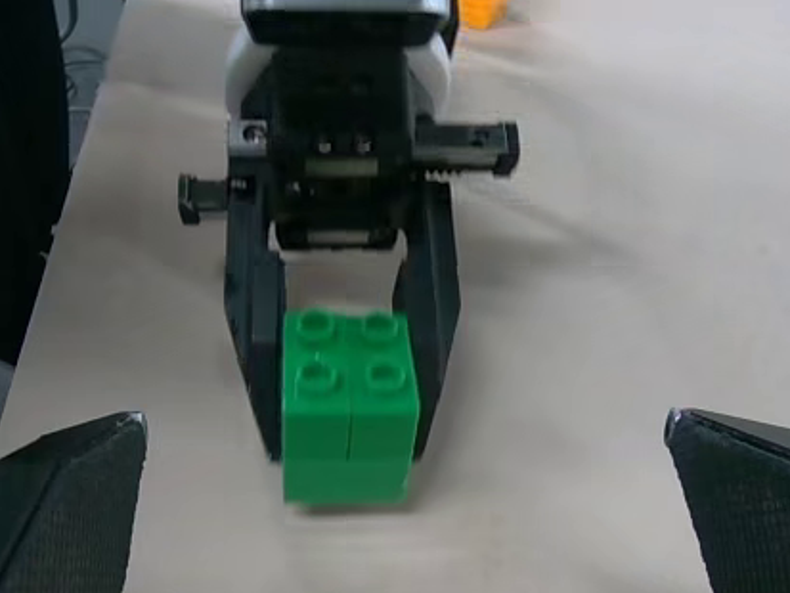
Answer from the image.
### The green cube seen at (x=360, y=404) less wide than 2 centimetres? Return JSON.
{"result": false}

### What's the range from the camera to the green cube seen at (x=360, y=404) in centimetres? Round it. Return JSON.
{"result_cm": 17}

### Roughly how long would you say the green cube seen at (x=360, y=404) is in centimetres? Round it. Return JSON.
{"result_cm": 5}

